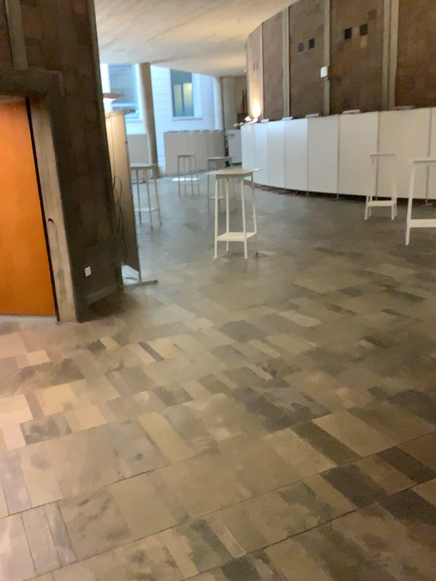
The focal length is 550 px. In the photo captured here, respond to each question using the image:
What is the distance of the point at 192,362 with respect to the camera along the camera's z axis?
165 inches

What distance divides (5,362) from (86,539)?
2376mm

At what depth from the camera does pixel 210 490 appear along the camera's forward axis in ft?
8.76

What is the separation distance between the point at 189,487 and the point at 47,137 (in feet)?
11.0

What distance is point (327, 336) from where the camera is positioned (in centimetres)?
455

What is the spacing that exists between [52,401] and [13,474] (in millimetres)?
831

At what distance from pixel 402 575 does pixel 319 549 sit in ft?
1.06

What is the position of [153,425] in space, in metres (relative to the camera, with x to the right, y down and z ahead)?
(-0.38, 0.81, 3.30)

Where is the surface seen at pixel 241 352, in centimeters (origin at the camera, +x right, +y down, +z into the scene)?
(19, 48, 433)

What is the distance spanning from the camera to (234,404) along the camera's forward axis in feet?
11.5

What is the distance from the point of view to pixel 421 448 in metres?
2.91

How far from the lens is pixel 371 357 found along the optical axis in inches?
162

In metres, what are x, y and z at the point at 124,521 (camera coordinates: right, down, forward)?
(-0.42, 1.04, 2.48)

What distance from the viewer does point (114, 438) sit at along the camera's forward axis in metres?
3.17

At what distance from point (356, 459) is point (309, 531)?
620 mm

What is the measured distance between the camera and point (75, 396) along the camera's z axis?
12.2 feet

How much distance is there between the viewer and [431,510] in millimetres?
2457
